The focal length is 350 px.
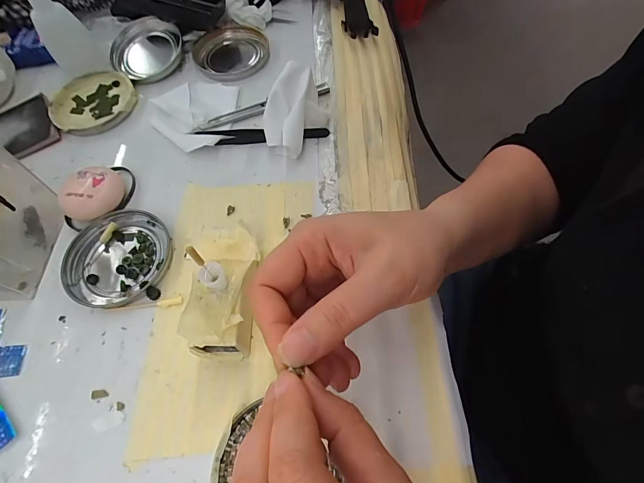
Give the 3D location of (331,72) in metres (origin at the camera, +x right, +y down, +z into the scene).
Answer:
(0.010, -0.169, 0.356)

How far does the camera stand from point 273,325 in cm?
15.9

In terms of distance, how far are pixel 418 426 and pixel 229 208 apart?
20.5 cm

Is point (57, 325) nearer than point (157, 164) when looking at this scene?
Yes

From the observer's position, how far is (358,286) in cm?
15.5

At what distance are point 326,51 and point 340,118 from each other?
0.333 feet

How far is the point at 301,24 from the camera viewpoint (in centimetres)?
39.9

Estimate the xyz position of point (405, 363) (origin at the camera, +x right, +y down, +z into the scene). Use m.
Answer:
(0.053, 0.078, 0.227)

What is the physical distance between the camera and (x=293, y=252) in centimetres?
17.4

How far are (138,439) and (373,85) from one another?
334 millimetres

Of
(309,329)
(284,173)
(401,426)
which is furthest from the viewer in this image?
(284,173)

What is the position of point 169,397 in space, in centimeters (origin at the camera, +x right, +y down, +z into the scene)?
(-9.8, 10.0, 22.7)

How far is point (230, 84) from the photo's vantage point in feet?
1.16

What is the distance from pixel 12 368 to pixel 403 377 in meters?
0.26

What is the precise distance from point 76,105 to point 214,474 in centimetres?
36.5

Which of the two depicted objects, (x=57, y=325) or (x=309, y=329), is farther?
(x=57, y=325)

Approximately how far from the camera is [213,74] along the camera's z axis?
0.36 metres

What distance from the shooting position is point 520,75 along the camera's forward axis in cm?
139.7

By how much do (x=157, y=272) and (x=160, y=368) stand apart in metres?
0.07

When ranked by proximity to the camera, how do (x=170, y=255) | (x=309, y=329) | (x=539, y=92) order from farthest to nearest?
(x=539, y=92)
(x=170, y=255)
(x=309, y=329)

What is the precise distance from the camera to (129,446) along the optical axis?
21.5 cm

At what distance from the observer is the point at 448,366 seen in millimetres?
228

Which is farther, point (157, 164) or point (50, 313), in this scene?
point (157, 164)
